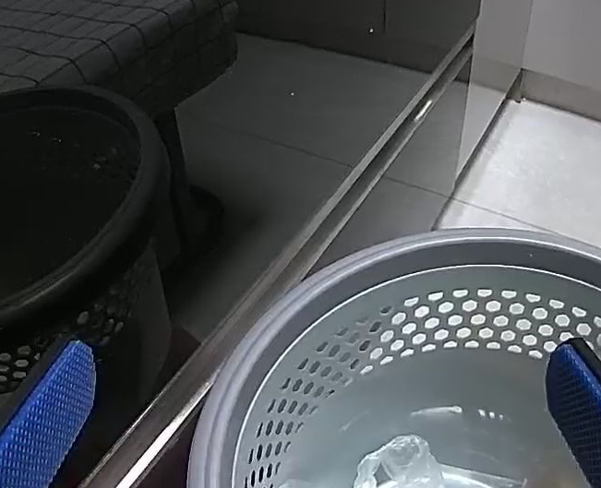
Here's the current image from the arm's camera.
Tell me which of point <378, 105> and point <491, 166> sits nearer to the lens. -> point <378, 105>
depth from camera for point <358, 328>
[mm] Number only. -> 313
Next: depth of point <432, 17> minus depth of point <314, 58>. [mm] Number only. -> 167
the depth at point <536, 59> (mm)? Number only. -> 1139
Tell me the distance between point <432, 17> and point <378, 105>. [mm] Number only. -> 127
Depth to point <327, 237>, please. [mm] Number only. -> 453
Say how far point <327, 237> is from point <536, 59>. [mm] Number only. -> 942
